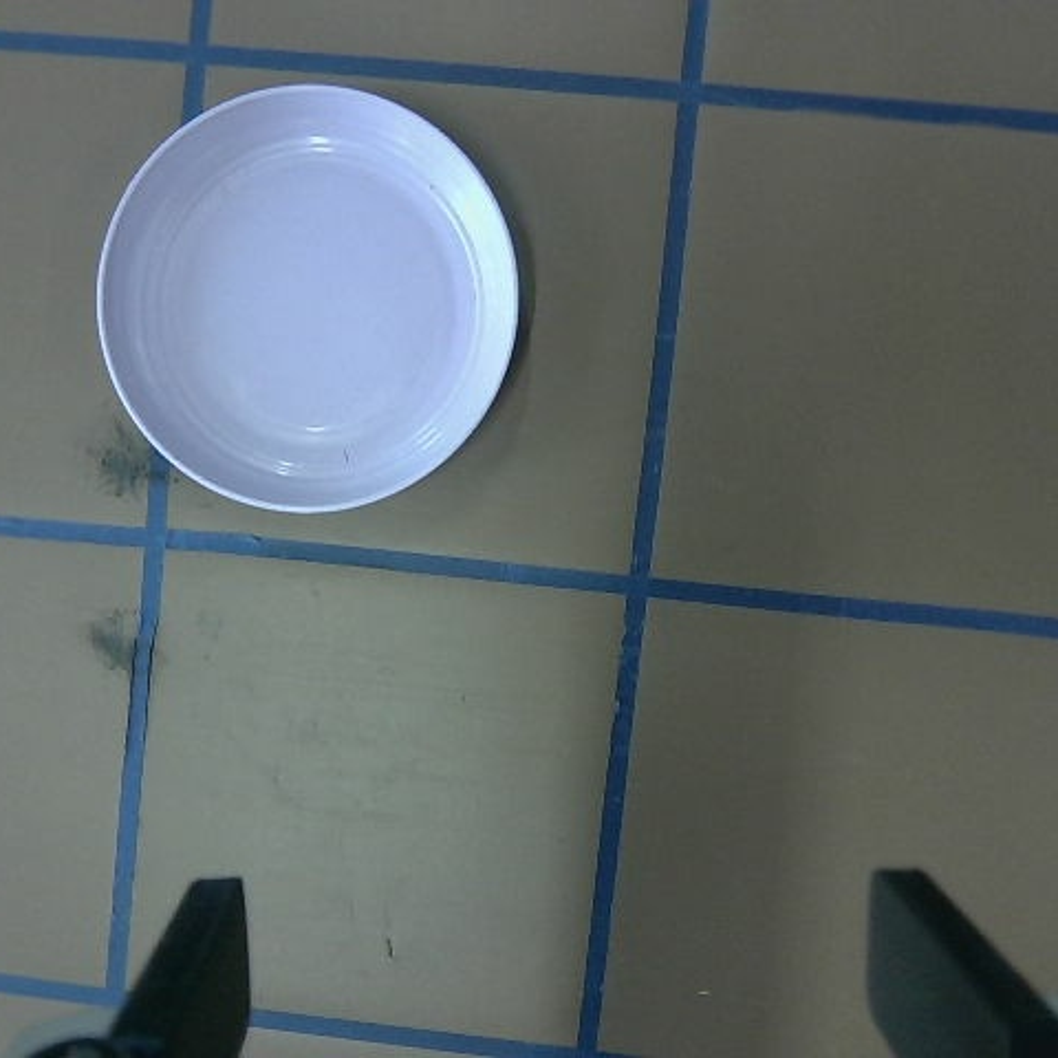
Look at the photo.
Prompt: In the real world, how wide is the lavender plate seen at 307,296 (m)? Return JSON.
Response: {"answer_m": 0.200}

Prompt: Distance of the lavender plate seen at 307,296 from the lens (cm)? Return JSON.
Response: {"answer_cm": 49.9}

